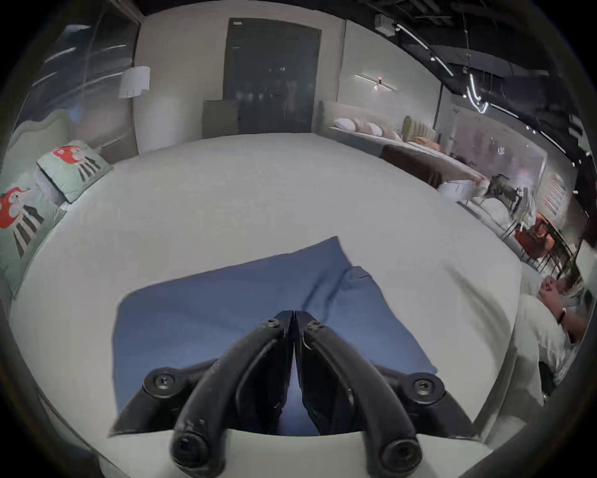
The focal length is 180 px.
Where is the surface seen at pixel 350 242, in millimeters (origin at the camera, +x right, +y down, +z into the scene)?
(72, 5, 240)

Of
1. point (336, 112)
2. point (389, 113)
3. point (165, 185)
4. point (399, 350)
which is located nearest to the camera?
point (399, 350)

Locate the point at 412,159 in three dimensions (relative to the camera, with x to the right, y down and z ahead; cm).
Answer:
(104.2, -72.2, 130.1)

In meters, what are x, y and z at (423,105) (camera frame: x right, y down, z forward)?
(3.253, -3.471, 2.961)

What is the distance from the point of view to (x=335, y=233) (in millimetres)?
252

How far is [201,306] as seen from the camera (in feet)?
0.49

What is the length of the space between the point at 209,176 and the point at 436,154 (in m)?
4.37

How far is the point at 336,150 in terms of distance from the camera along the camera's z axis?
2.449ft

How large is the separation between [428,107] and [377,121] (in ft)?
7.79

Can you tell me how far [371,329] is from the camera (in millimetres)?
140

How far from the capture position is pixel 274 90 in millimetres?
2025

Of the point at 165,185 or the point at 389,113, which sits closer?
the point at 165,185

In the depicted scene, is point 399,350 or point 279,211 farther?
point 279,211

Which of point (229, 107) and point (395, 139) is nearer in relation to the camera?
point (229, 107)

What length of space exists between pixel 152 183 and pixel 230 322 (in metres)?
0.49

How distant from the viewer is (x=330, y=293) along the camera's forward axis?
168 millimetres

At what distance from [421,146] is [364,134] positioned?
2.21 meters

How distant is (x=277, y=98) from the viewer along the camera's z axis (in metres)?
2.13

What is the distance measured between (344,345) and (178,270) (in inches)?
7.66

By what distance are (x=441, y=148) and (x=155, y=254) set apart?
634.8 centimetres

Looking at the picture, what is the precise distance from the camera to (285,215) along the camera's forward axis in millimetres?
278

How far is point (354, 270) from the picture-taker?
0.654ft

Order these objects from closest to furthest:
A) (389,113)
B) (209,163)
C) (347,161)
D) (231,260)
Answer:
(231,260)
(209,163)
(347,161)
(389,113)
